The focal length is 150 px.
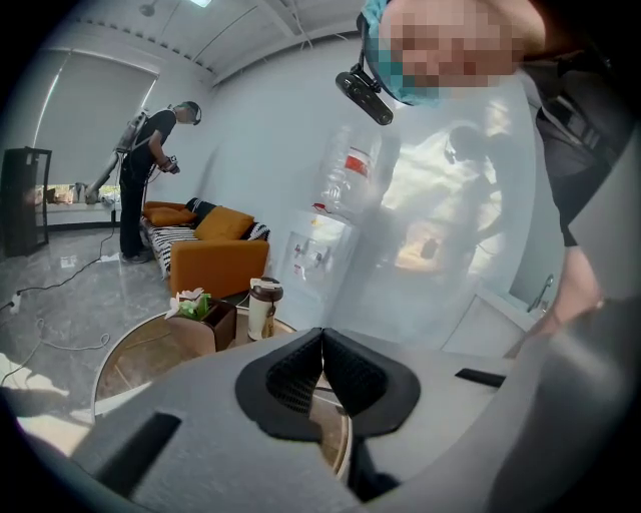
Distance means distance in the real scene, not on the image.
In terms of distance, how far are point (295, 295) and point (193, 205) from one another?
196.2 centimetres

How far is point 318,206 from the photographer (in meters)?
0.687

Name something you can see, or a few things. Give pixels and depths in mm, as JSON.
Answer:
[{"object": "orange sofa", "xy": [214, 255], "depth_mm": 769}]

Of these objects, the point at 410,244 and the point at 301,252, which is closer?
the point at 301,252

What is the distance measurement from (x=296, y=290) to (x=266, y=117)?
5.145 feet

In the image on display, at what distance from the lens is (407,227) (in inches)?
29.64

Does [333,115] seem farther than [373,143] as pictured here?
Yes

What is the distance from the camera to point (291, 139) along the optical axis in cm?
100.5

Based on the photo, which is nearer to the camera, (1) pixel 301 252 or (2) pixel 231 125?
(1) pixel 301 252

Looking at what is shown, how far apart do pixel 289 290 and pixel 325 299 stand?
0.195m

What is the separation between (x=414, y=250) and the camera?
0.748 m

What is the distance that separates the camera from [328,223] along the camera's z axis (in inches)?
23.94

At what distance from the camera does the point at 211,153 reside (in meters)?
1.515

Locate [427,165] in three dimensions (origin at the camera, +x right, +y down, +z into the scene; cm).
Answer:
(59.7, -49.2, 66.3)

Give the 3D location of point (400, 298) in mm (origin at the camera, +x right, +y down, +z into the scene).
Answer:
(467, 257, 798)

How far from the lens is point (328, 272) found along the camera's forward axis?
2.134 ft

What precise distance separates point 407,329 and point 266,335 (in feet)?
2.737

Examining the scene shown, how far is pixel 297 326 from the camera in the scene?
0.741 m
